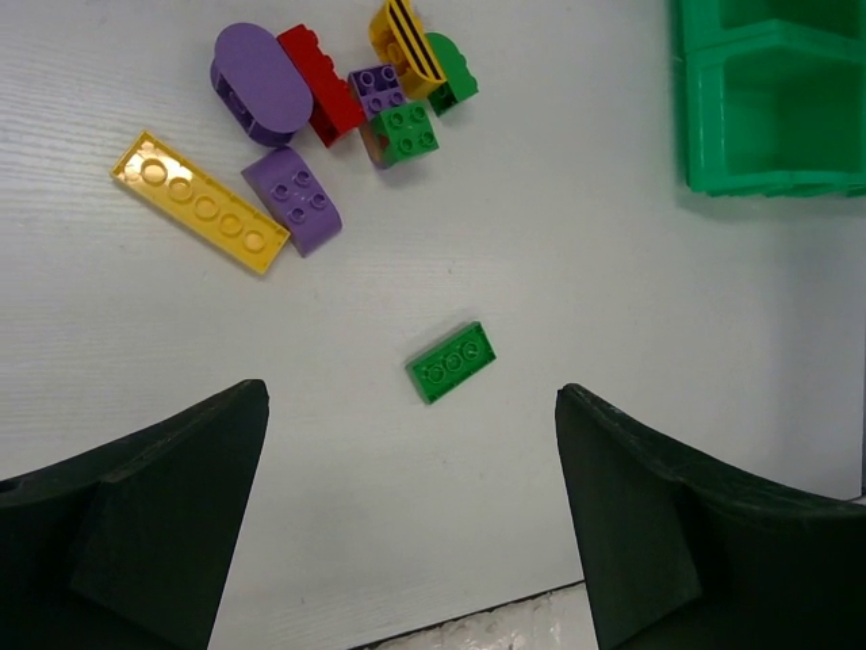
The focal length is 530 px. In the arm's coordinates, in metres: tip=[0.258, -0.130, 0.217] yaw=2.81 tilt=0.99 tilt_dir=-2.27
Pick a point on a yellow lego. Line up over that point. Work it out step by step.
Yellow lego: pixel (152, 168)
Going straight down, the gripper lands at: (266, 362)
Offset right in the picture ≈ -0.064 m
Offset up in the picture ≈ 0.109 m
Picture right, in the arm's axes = (cos(yaw), sin(yaw)) = (cos(2.81), sin(2.81)) = (-0.946, 0.326)
Picture up, in the arm's axes = (-sin(yaw), cos(yaw)) = (-0.326, -0.946)
Move = offset right × picture right + offset up × picture up = -0.064 × (-0.946, 0.326) + 0.109 × (-0.326, -0.946) = (0.025, -0.124) m
New position = tip + move = (0.258, -0.130) + (0.025, -0.124) = (0.283, -0.254) m
Length of the move = √(0.025² + (-0.124)²) = 0.126 m
Lined up before moving (within 0.02 m)? 0.126 ≥ 0.02, so no
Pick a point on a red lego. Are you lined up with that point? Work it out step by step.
Red lego: pixel (338, 114)
Going straight down, the gripper lands at: (266, 362)
Offset right in the picture ≈ 0.034 m
Offset up in the picture ≈ 0.147 m
Picture right, in the arm's axes = (cos(yaw), sin(yaw)) = (cos(2.81), sin(2.81)) = (-0.946, 0.326)
Picture up, in the arm's axes = (-sin(yaw), cos(yaw)) = (-0.326, -0.946)
Move = offset right × picture right + offset up × picture up = 0.034 × (-0.946, 0.326) + 0.147 × (-0.326, -0.946) = (-0.080, -0.128) m
New position = tip + move = (0.258, -0.130) + (-0.080, -0.128) = (0.178, -0.258) m
Length of the move = √((-0.080)² + (-0.128)²) = 0.151 m
Lined up (within 0.02 m)? 0.151 ≥ 0.02, so no
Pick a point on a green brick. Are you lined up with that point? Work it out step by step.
Green brick: pixel (464, 352)
Going straight down, the gripper lands at: (266, 362)
Offset right in the picture ≈ 0.137 m
Offset up in the picture ≈ 0.005 m
Picture right, in the arm's axes = (cos(yaw), sin(yaw)) = (cos(2.81), sin(2.81)) = (-0.946, 0.326)
Picture up, in the arm's axes = (-sin(yaw), cos(yaw)) = (-0.326, -0.946)
Move = offset right × picture right + offset up × picture up = 0.137 × (-0.946, 0.326) + 0.005 × (-0.326, -0.946) = (-0.131, 0.040) m
New position = tip + move = (0.258, -0.130) + (-0.131, 0.040) = (0.127, -0.090) m
Length of the move = √((-0.131)² + 0.040²) = 0.137 m
Lined up (within 0.02 m)? 0.137 ≥ 0.02, so no
